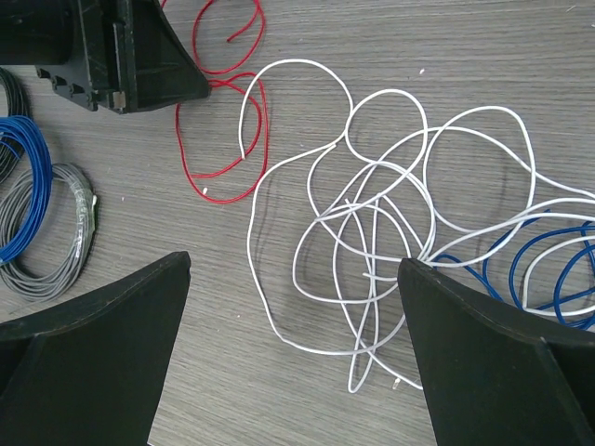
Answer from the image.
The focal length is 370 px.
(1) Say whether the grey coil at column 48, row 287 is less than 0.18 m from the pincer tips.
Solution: Nope.
